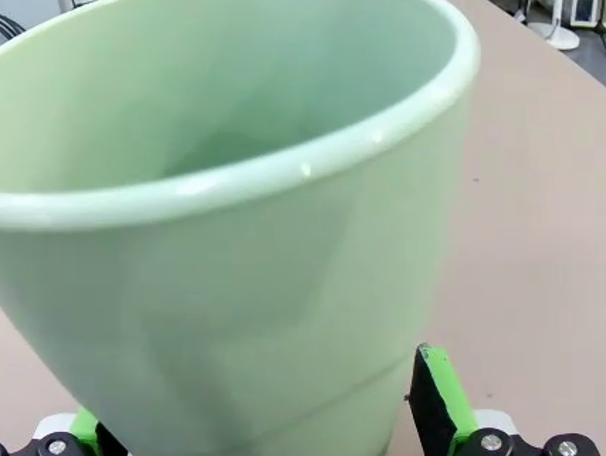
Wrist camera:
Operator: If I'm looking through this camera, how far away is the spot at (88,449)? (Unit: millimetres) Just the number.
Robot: 98
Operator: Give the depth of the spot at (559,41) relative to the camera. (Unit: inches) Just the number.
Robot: 99.8
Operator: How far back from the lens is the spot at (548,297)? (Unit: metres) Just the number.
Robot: 0.228
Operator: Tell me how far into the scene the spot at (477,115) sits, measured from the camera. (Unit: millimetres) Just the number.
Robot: 363
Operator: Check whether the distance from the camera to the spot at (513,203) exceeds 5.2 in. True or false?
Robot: True
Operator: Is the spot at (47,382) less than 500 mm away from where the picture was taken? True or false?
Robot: True
